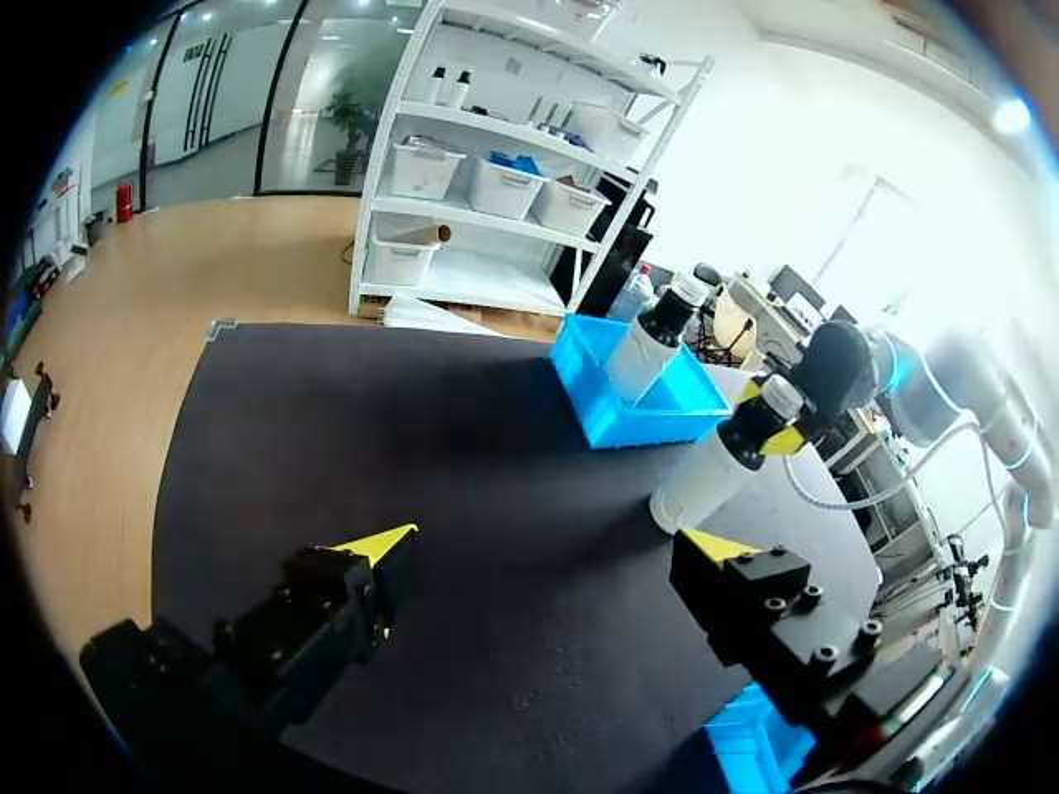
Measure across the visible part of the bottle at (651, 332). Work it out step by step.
True size ≈ 6.2 cm
Opposite edges: (634, 319), (678, 353)
Apparent size = √((678 − 634)² + (353 − 319)²) = 56 px
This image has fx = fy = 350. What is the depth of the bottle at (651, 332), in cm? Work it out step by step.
Distance = focal length × true size ÷ apparent size = 350 × 6.2 ÷ 56 = 38.8 cm
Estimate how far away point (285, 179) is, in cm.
178.8
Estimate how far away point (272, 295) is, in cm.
130.7
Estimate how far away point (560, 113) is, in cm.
123.7
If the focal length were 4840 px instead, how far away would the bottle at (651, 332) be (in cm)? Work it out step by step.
Distance = focal length × true size ÷ apparent size = 4840 × 6.2 ÷ 56 = 535.9 cm
